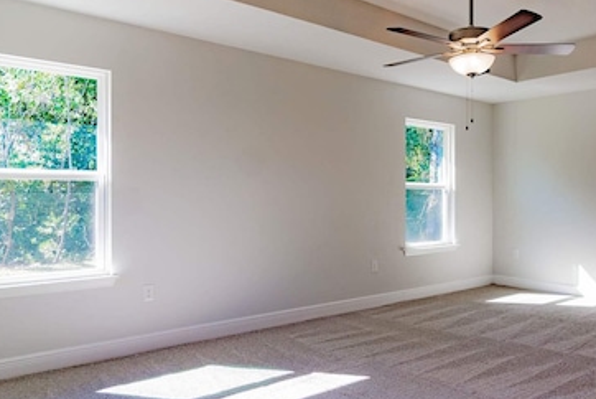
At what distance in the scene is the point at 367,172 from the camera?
5.52 metres

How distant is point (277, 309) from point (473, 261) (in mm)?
3014

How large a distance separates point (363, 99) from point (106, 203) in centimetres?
273

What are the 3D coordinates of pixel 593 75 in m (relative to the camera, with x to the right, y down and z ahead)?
(3.01, -1.27, 5.01)

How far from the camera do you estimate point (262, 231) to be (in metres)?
4.81

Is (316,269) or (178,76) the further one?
(316,269)

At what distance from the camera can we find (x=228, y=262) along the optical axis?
461 cm

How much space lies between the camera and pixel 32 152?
3884 mm

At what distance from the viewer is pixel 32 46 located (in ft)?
12.5

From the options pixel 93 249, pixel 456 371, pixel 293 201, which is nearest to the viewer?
pixel 456 371

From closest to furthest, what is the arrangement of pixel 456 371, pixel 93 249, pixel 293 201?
pixel 456 371 < pixel 93 249 < pixel 293 201

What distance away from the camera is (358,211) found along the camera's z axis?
215 inches

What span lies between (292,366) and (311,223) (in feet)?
5.69

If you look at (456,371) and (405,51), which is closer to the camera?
(456,371)

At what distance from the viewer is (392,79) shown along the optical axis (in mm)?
5605

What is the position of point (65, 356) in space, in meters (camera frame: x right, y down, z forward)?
(-1.59, 1.10, 3.88)

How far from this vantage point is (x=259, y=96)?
4779 millimetres

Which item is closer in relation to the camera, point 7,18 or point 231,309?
point 7,18

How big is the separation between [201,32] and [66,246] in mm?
1882

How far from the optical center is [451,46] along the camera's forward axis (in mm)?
3334

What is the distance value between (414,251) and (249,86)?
263 cm

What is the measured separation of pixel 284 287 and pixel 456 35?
9.04 ft

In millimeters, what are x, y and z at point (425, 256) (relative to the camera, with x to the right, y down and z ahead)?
(1523, 675, 6034)
